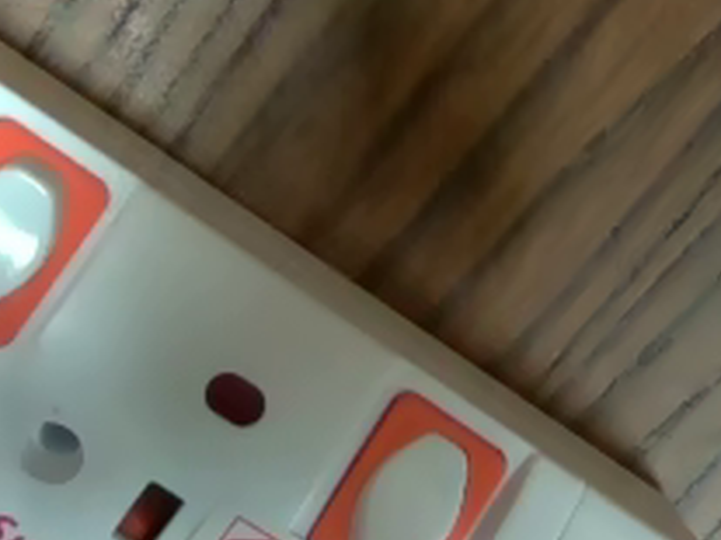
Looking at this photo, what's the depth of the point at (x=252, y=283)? 12.6 cm
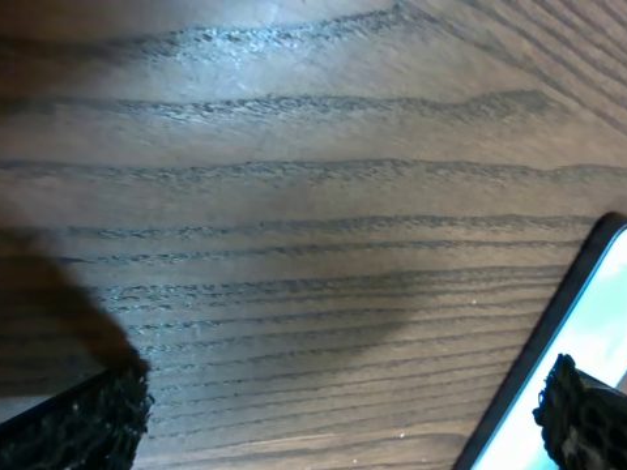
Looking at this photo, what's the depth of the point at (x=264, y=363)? 11.3 cm
